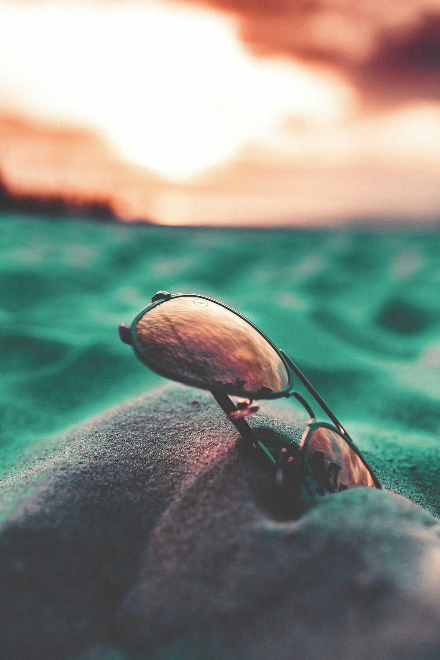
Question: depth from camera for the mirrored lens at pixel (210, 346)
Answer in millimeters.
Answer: About 173 millimeters.

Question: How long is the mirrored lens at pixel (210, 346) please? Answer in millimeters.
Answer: I'd put the mirrored lens at pixel (210, 346) at 59 millimeters.

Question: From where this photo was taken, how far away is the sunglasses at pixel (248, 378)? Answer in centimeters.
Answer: Around 16.7 centimeters.

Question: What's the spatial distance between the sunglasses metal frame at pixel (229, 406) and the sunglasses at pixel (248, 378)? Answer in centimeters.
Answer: I get 1.2 centimeters.

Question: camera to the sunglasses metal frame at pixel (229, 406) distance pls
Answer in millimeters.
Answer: 169 millimeters.

